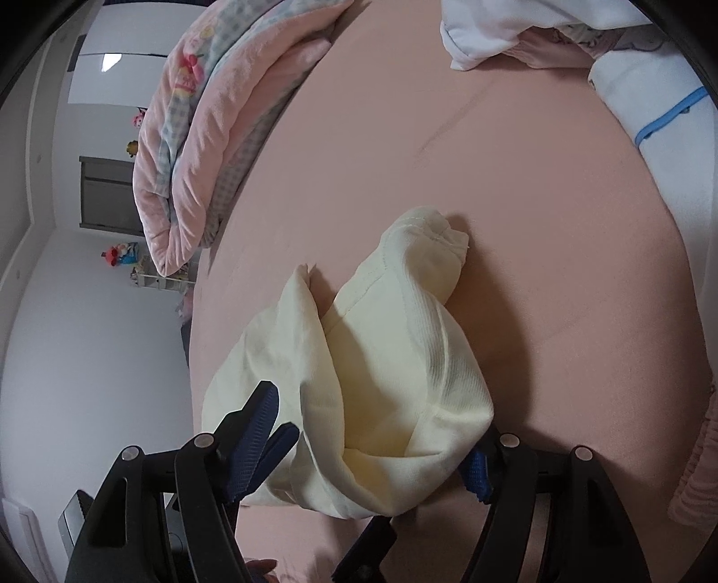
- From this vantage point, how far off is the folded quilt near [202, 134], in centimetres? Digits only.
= 42.7
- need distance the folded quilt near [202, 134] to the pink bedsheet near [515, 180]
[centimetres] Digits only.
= 61.8
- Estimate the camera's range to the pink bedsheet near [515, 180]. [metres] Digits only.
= 0.091
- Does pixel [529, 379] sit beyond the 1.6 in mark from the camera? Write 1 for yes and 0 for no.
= 1
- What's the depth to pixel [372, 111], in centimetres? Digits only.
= 18.3
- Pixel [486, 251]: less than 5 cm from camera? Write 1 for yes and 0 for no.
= 0
